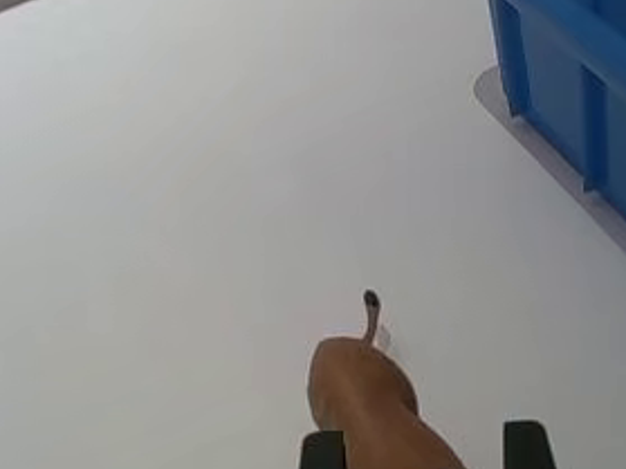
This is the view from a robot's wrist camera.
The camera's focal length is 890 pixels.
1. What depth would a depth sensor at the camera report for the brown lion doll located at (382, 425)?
18.0cm
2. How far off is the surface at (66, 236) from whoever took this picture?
30.8cm
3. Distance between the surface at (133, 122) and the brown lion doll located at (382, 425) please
19.9cm
